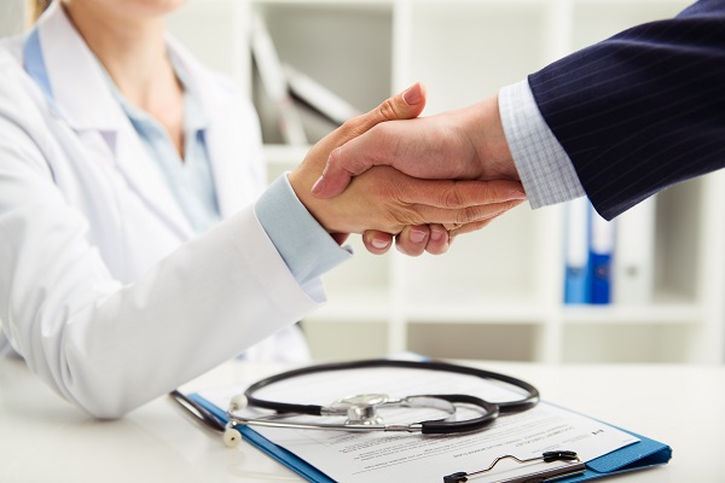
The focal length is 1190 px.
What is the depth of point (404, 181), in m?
0.947
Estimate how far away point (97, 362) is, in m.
0.903
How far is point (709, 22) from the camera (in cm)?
79.4
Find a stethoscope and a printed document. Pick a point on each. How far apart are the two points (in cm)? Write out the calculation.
Stethoscope: at (364, 403), depth ≈ 87.2 cm
Printed document: at (424, 448), depth ≈ 82.2 cm
Offset across the image ≈ 4.8 cm
Depth offset = 87.2 − 82.2 = 5.0 cm
Total distance = √(offset across the image² + depth offset²) = √(4.8² + 5.0²) = 6.9 cm
